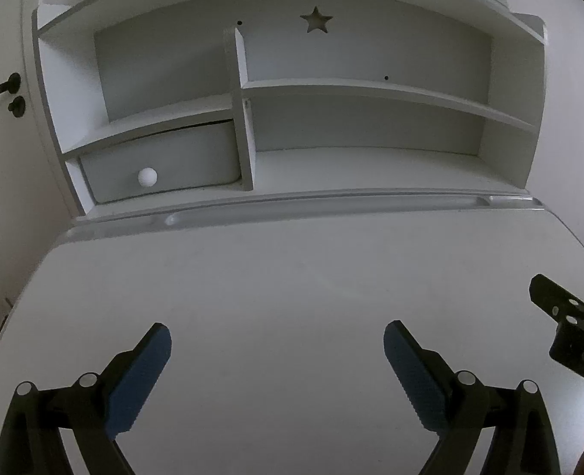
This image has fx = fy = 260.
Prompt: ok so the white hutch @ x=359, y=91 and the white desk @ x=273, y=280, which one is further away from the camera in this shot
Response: white hutch

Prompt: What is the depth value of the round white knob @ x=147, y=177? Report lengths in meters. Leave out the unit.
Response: 0.31

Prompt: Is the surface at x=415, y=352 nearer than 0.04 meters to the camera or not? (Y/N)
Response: N

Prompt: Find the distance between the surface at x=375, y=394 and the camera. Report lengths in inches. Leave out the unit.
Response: 6

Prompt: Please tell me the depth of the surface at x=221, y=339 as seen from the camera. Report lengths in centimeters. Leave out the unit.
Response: 18

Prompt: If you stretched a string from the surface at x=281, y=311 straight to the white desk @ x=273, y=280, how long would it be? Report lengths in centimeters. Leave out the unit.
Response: 3

